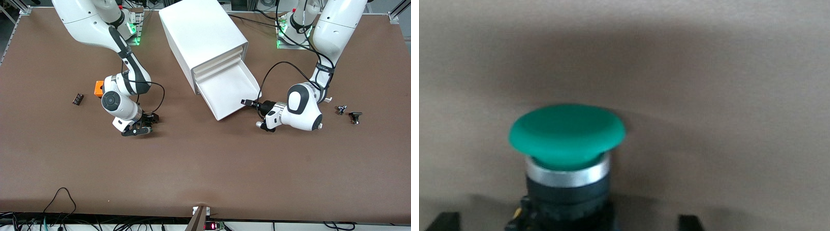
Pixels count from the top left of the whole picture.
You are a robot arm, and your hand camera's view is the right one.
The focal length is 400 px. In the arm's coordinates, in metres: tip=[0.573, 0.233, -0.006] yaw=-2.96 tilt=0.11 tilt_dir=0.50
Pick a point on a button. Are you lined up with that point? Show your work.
Button: pixel (567, 132)
Going straight down, the gripper lands at: (572, 227)
Error right in the image ≈ 0.003 m
Error up in the image ≈ 0.048 m
Image right, in the arm's axes = (cos(yaw), sin(yaw)) = (cos(-2.96), sin(-2.96)) = (-0.984, -0.181)
Image up, in the arm's axes = (-sin(yaw), cos(yaw)) = (0.181, -0.984)
Move = error right × image right + error up × image up = 0.003 × (-0.984, -0.181) + 0.048 × (0.181, -0.984) = (0.006, -0.048) m
Goal = tip + move = (0.573, 0.233) + (0.006, -0.048) = (0.579, 0.185) m
Length of the move = √(0.006² + (-0.048)²) = 0.048 m
Lined up (within 0.02 m)? 0.048 ≥ 0.02, so no
